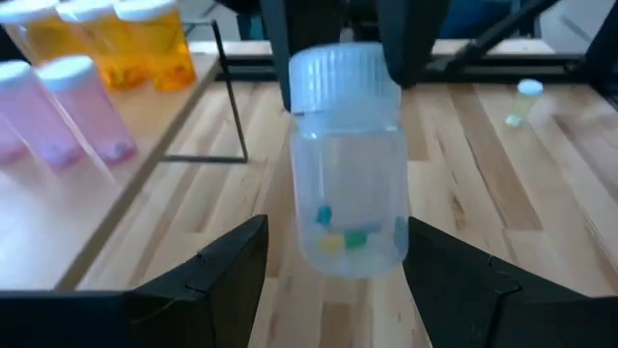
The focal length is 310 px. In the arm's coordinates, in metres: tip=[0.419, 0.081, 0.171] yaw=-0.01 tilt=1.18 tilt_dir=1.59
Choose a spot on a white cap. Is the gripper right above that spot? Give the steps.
White cap: at (349, 80)
Spot straight below the gripper: (339, 231)
Gap right in the image ≈ 0.005 m
Gap up in the image ≈ 0.016 m
Image right, in the arm's axes = (cos(yaw), sin(yaw)) = (cos(-0.01), sin(-0.01)) = (1.000, -0.010)
Image up, in the arm's axes = (-sin(yaw), cos(yaw)) = (0.010, 1.000)
Move = gap right × image right + gap up × image up = 0.005 × (1.000, -0.010) + 0.016 × (0.010, 1.000) = (0.005, 0.016) m
Target = tip + move = (0.419, 0.081) + (0.005, 0.016) = (0.424, 0.097) m
Length of the move = √(0.005² + 0.016²) = 0.017 m
Lined up (within 0.02 m)? 0.017 < 0.02, so yes
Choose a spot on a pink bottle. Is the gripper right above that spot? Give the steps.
Pink bottle: at (70, 77)
Spot straight below the gripper: (339, 231)
Gap right in the image ≈ -0.137 m
Gap up in the image ≈ 0.090 m
Image right, in the arm's axes = (cos(yaw), sin(yaw)) = (cos(-0.01), sin(-0.01)) = (1.000, -0.010)
Image up, in the arm's axes = (-sin(yaw), cos(yaw)) = (0.010, 1.000)
Move = gap right × image right + gap up × image up = -0.137 × (1.000, -0.010) + 0.090 × (0.010, 1.000) = (-0.136, 0.091) m
Target = tip + move = (0.419, 0.081) + (-0.136, 0.091) = (0.283, 0.172) m
Length of the move = √((-0.136)² + 0.091²) = 0.164 m
Lined up (within 0.02 m)? 0.164 ≥ 0.02, so no
